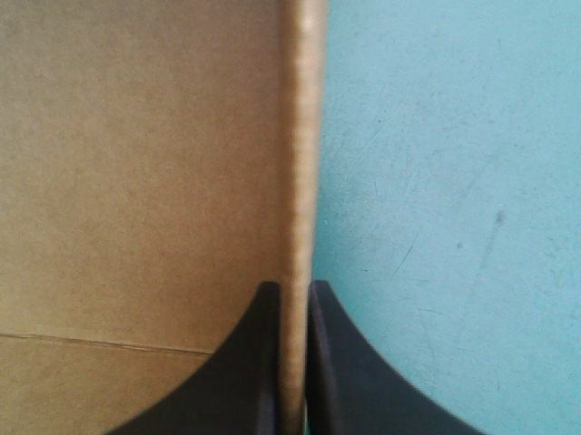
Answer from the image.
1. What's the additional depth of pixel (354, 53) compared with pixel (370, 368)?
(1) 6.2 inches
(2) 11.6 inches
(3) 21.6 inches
(2) 11.6 inches
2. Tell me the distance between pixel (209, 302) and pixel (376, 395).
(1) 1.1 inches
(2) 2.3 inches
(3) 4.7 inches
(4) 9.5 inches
(3) 4.7 inches
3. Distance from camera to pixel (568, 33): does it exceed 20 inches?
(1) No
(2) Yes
(1) No
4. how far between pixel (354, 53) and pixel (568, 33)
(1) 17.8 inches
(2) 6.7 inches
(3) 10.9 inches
(2) 6.7 inches
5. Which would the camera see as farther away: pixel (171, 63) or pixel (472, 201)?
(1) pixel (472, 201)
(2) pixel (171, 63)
(1) pixel (472, 201)
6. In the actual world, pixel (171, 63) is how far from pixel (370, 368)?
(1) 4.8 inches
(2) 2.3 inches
(1) 4.8 inches
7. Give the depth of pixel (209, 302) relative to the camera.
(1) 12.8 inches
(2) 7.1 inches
(2) 7.1 inches
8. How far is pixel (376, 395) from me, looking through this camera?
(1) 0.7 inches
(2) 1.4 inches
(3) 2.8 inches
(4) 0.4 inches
(3) 2.8 inches
